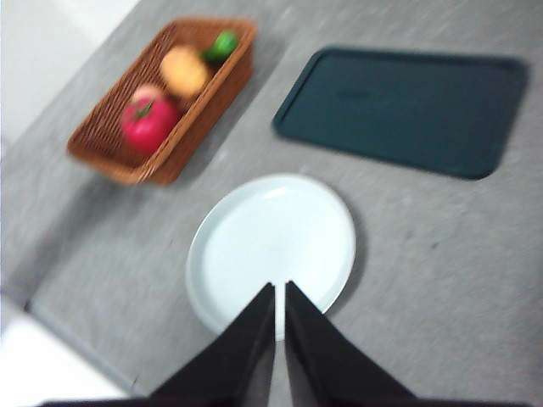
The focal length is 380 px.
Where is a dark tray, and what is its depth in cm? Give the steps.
Position in the image: (422, 110)
Edge pixels: (299, 76), (511, 123)
Apparent size = √((511 - 299)² + (123 - 76)²) = 217 px
Actual size ≈ 26.6 cm
Depth = focal length × actual size / apparent size = 380 × 26.6 / 217 = 46.6 cm
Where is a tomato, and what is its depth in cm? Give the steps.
Position in the image: (148, 120)
Edge pixels: (129, 143), (165, 98)
Apparent size = √((165 - 129)² + (143 - 98)²) = 58 px
Actual size ≈ 8.1 cm
Depth = focal length × actual size / apparent size = 380 × 8.1 / 58 = 53.1 cm
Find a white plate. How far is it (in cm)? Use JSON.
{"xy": [282, 228], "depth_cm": 42.1}
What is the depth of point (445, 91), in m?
0.432
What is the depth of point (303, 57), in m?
0.559
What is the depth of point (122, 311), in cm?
44.8
